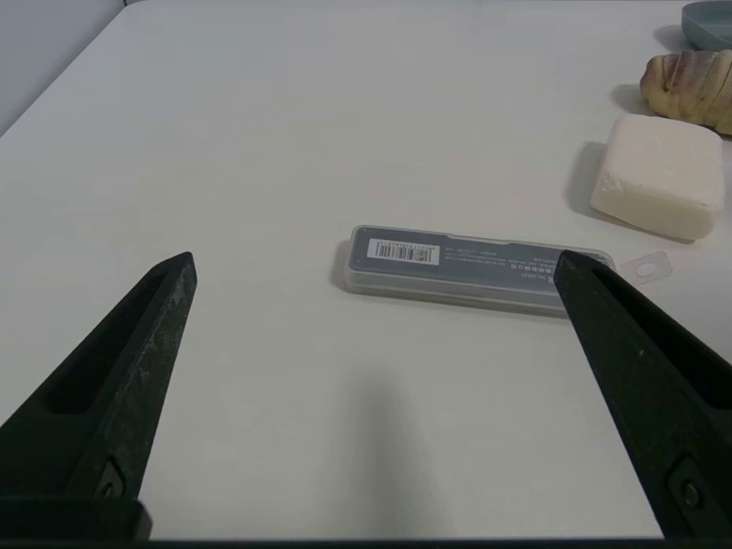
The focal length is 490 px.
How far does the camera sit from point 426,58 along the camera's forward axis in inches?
17.25

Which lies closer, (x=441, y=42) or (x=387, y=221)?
(x=387, y=221)

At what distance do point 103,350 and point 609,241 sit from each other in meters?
0.256

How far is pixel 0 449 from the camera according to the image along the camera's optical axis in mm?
64

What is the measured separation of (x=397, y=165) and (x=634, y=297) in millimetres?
227

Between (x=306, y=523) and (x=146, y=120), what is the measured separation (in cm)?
30.4

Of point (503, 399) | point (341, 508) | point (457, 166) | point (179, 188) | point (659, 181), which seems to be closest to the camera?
point (341, 508)

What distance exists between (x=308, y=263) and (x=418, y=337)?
0.226 feet

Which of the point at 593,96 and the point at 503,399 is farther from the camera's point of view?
the point at 593,96

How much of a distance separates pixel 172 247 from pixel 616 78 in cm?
37.8

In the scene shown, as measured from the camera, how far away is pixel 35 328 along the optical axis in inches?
8.37

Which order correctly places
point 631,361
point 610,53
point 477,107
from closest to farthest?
point 631,361 → point 477,107 → point 610,53

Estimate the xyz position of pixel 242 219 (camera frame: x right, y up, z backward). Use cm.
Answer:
(-6.9, 3.0, -27.1)

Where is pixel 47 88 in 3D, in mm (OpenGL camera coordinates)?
(-263, 154, -387)

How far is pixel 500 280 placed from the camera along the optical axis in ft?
0.738

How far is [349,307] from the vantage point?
0.229 metres

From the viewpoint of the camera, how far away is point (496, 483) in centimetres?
17.4

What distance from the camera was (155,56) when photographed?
1.416ft

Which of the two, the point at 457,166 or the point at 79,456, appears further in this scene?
the point at 457,166

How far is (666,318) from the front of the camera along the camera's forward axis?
9.5cm

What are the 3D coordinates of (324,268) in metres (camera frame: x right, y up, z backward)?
(-0.021, 0.003, -0.246)

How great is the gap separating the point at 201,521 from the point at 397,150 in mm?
246

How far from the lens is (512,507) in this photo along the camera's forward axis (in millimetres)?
168
